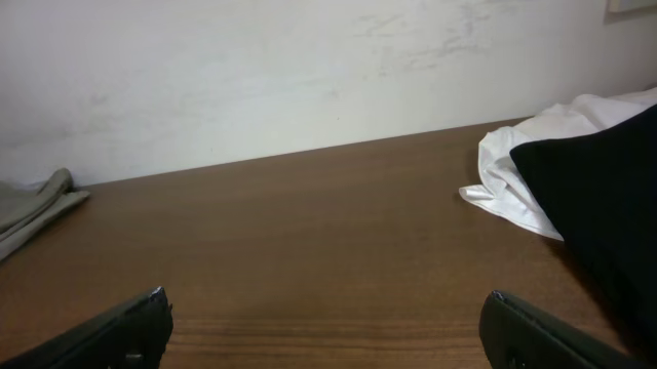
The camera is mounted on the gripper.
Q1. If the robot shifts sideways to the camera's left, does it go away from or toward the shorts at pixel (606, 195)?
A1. Away from

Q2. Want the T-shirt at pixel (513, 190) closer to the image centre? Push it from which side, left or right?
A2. Right

